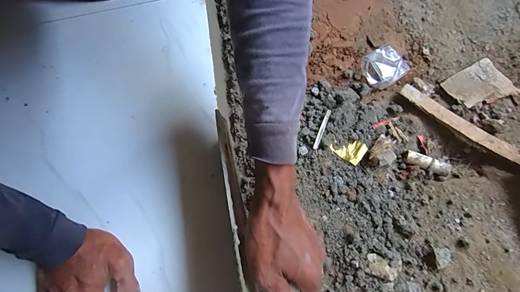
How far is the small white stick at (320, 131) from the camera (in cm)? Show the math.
Endpoints: (329, 109), (314, 149)
Actual size: about 7.0 cm
Size in pixels = sqrt((329 - 314)^2 + (149 - 109)^2) = 43 px
Focal length: about 280 px
Depth = focal length * actual size / size in pixels = 280 * 7.0 / 43 = 45.6 cm
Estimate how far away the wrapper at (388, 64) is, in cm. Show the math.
Endpoints: (368, 83), (405, 60)
Actual size: about 7.6 cm
Size in pixels = sqrt((405 - 368)^2 + (83 - 60)^2) = 44 px
Depth = focal length * actual size / size in pixels = 280 * 7.6 / 44 = 48.4 cm
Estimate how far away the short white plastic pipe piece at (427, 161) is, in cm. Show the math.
Endpoints: (403, 154), (450, 171)
Actual size: about 7.8 cm
Size in pixels = sqrt((450 - 403)^2 + (171 - 154)^2) = 50 px
Depth = focal length * actual size / size in pixels = 280 * 7.8 / 50 = 43.7 cm
